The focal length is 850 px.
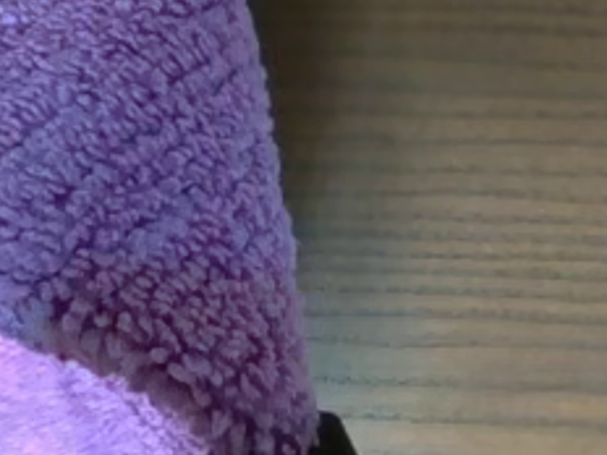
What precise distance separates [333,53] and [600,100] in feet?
0.17

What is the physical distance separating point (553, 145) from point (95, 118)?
8.9 centimetres

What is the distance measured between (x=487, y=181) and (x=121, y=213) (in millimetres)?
77

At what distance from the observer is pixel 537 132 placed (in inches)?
6.55

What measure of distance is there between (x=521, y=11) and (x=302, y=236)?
0.197 feet

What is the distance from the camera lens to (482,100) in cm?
16.3

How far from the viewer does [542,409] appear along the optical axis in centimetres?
18.5

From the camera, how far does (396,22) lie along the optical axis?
6.20 inches

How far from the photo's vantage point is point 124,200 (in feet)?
0.41

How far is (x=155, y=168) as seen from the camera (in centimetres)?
12.7

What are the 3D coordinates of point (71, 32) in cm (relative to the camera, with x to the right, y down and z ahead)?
(-3.8, -3.2, 13.6)

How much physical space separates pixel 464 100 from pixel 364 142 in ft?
0.07

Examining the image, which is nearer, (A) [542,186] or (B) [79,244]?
(B) [79,244]

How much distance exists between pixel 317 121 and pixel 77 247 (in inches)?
2.27

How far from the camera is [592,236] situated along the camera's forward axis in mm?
174

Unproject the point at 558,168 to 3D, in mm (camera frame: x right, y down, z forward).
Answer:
(50, -12, 169)

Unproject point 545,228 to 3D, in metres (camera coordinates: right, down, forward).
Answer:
(0.049, 0.000, 0.173)

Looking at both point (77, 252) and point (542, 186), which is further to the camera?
point (542, 186)

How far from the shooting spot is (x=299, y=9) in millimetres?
155

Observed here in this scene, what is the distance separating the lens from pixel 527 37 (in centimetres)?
16.0

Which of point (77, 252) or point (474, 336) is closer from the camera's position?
point (77, 252)
